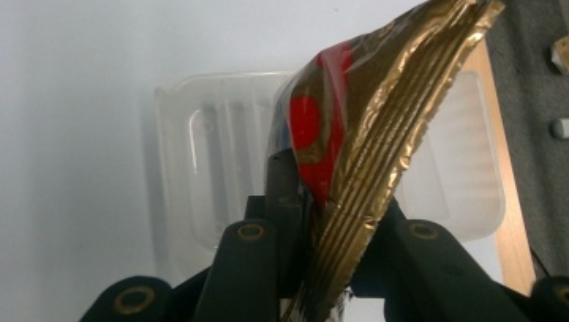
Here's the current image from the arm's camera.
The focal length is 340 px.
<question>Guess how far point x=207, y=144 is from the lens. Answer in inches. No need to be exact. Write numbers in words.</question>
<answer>twelve inches</answer>
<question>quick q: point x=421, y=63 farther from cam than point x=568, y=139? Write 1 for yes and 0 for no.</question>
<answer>0</answer>
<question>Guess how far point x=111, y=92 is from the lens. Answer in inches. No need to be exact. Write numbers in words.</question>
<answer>eleven inches</answer>
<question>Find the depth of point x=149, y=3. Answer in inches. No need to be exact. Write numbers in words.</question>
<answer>twelve inches</answer>
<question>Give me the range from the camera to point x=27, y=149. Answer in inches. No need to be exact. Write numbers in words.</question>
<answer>eleven inches</answer>
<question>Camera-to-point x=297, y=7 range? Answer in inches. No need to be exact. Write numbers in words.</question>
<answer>thirteen inches</answer>
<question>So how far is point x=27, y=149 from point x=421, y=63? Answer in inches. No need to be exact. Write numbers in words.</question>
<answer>twelve inches</answer>
